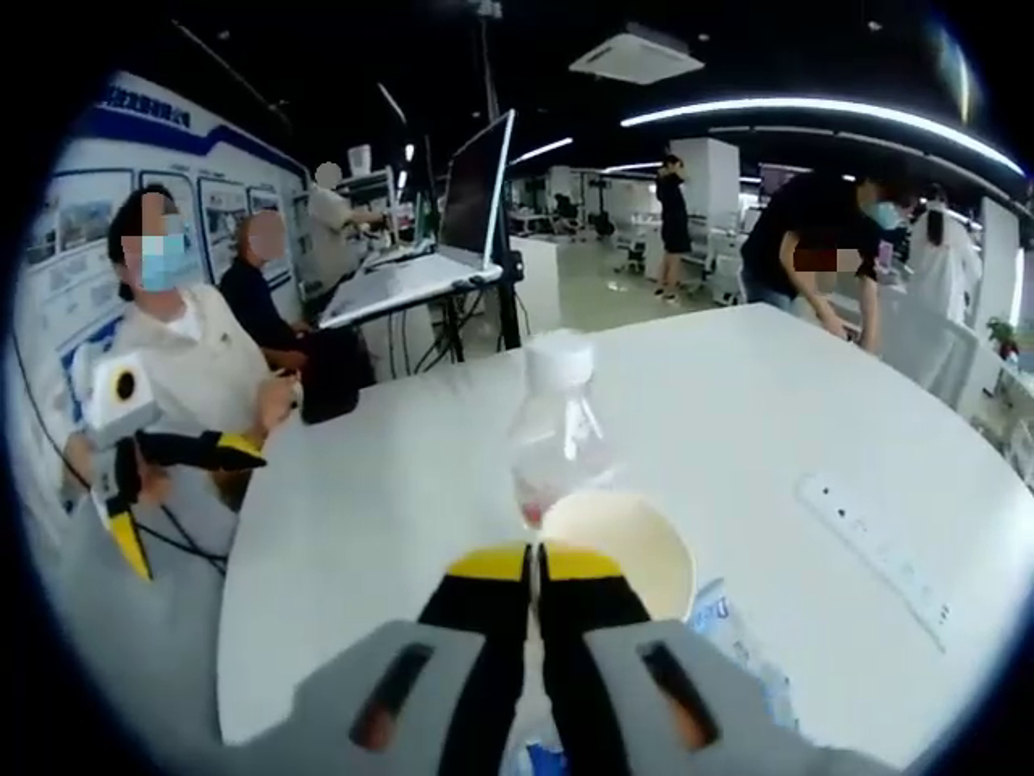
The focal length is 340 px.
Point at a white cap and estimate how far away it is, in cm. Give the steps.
Location: (561, 359)
Edges: (527, 360), (593, 360)
Apparent span = 593 - 527 = 66 px
Real span ≈ 3.0 cm
Distance = focal length × real span / apparent span = 340 × 3.0 / 66 = 15.5 cm
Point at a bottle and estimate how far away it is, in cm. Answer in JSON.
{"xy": [561, 456], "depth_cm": 16.5}
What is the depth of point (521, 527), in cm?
27.3
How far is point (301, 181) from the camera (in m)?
3.504
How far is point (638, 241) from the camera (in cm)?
401.6
